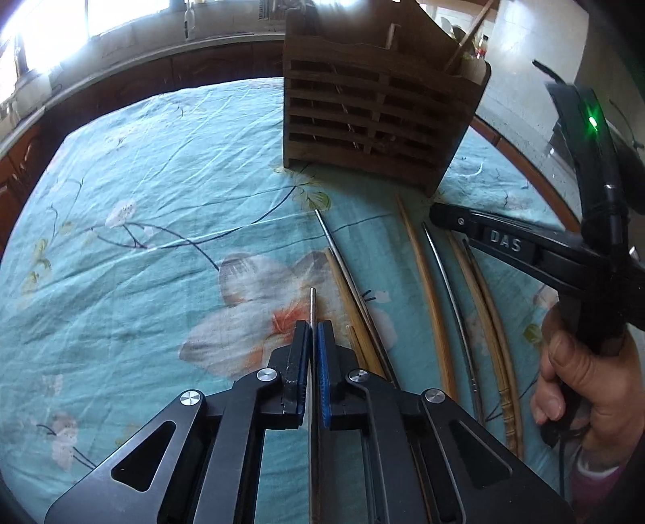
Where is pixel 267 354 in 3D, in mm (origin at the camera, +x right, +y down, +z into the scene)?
(-22, 45, 120)

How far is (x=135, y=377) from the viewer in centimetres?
10.0

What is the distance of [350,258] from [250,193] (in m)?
0.09

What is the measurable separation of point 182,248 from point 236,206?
51 mm

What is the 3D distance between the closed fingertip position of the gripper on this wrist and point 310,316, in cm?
0.8

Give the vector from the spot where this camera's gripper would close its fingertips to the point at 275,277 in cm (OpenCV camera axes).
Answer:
(-2.0, -2.7, 1.4)

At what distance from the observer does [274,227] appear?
165mm

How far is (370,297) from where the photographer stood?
0.14m

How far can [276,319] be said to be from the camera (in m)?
0.13

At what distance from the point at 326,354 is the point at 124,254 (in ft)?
0.50

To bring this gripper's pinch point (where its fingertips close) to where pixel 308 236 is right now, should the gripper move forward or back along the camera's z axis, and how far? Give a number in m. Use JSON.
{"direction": "forward", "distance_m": 0.034}

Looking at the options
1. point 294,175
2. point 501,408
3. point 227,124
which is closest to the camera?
point 501,408

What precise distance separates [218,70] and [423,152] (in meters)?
1.08

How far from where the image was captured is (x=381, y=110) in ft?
0.50

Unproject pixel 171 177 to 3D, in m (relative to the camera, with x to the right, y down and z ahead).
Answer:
(-0.124, -0.078, 0.188)

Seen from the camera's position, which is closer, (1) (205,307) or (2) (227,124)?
(1) (205,307)

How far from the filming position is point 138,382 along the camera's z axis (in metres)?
0.10

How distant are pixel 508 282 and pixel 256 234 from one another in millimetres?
207

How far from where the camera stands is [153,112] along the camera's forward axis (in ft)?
0.90

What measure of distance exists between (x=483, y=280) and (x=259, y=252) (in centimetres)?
16.6

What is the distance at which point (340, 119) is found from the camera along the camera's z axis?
6.45 inches

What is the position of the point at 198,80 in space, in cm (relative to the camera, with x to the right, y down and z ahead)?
(-49.0, -80.9, 78.4)

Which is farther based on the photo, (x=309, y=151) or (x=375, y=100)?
(x=309, y=151)

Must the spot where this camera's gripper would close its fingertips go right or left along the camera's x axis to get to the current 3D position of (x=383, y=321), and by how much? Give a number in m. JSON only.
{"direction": "right", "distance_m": 0.042}

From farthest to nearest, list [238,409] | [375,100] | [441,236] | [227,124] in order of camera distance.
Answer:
[227,124] → [441,236] → [375,100] → [238,409]

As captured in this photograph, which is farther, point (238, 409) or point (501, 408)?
point (501, 408)

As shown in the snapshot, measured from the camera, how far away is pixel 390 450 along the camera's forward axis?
0.141 feet
